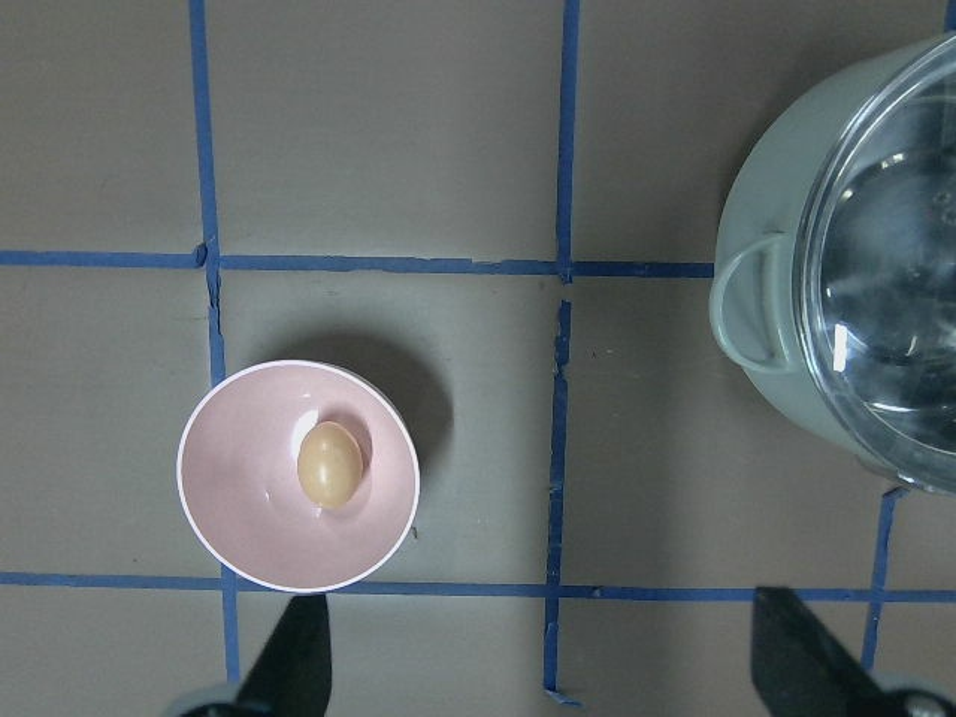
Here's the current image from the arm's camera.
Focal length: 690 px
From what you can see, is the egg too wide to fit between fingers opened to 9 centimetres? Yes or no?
No
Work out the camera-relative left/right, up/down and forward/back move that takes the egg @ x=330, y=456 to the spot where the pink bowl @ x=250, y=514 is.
Left: 5.7 centimetres, then down: 4.1 centimetres, then forward: 1.3 centimetres
